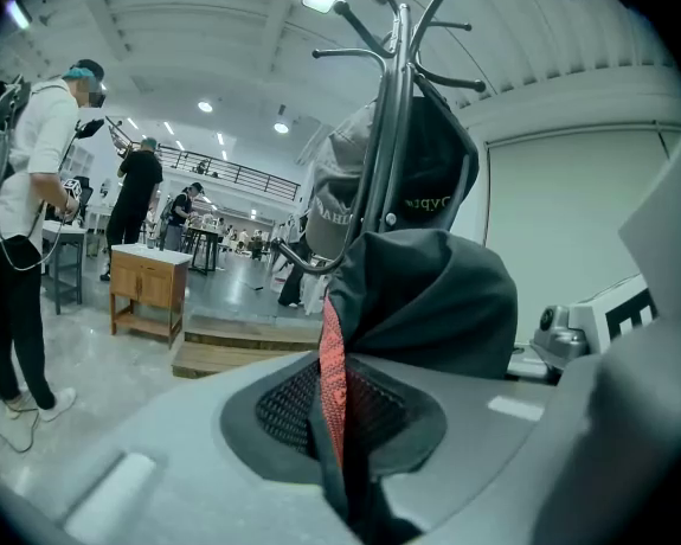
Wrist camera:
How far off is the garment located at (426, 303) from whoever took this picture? The estimated depth of the garment located at (426, 303) from the camera is 0.10m.
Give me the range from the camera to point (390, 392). The distance between the lens and point (390, 392) is 0.06m.
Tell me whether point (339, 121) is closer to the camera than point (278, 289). Yes.
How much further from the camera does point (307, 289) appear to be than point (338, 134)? The depth gap between point (338, 134) and the farther point (307, 289) is 2.23m.
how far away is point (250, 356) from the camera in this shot The distance from the camera to point (250, 356) is 1.34m.
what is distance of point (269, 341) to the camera Point (269, 341) appears at a camera distance of 1.51m.
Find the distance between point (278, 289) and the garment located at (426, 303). From point (278, 289) to the garment located at (426, 303) it is 2.80m.
